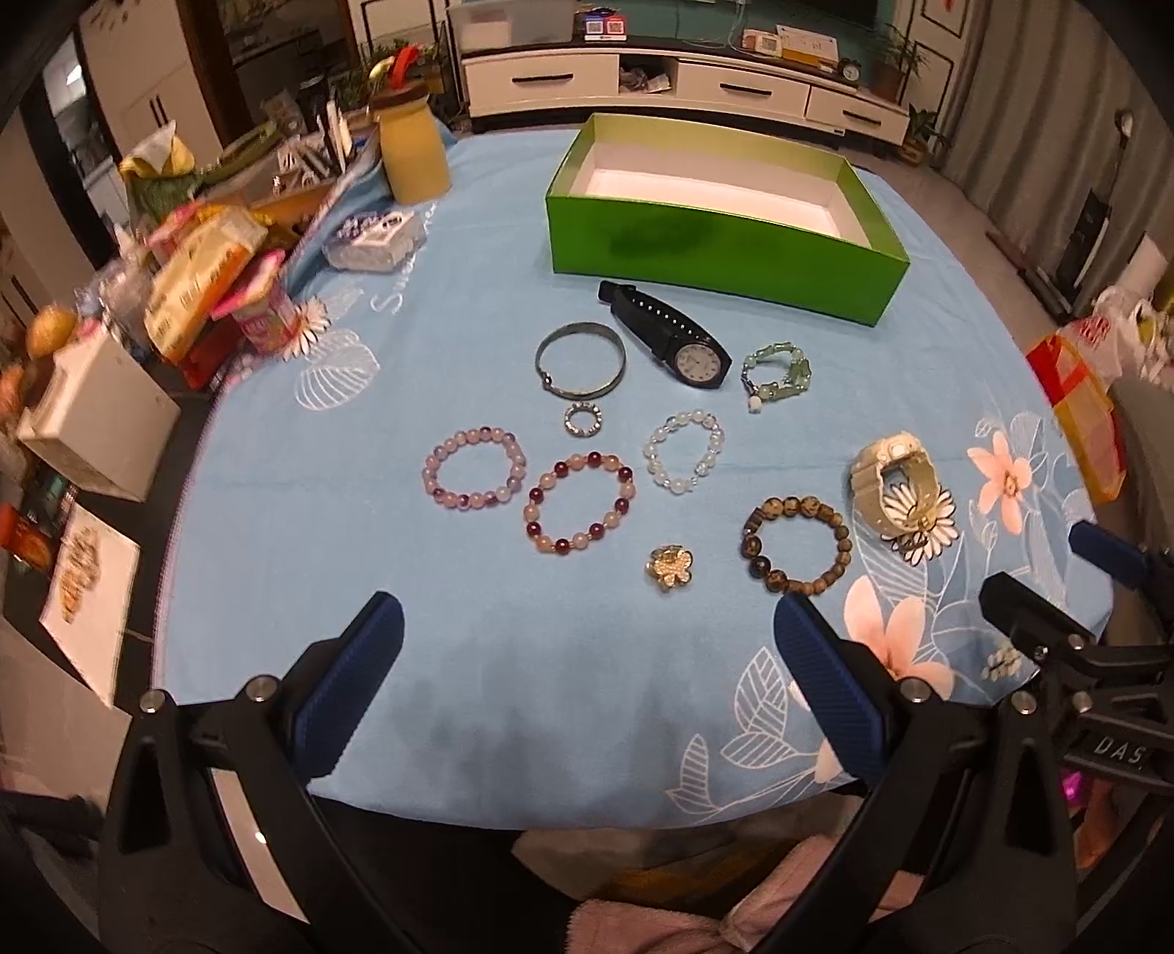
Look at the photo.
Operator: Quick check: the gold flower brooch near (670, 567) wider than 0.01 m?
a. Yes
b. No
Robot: a
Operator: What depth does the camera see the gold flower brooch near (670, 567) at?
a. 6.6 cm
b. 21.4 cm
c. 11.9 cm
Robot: b
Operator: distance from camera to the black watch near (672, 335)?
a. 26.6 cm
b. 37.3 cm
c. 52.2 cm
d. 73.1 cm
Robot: a
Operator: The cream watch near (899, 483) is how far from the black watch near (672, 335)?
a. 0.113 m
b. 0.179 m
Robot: b
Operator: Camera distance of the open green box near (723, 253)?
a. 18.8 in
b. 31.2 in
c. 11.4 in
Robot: c
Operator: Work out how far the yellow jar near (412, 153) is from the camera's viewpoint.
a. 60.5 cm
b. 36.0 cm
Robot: b
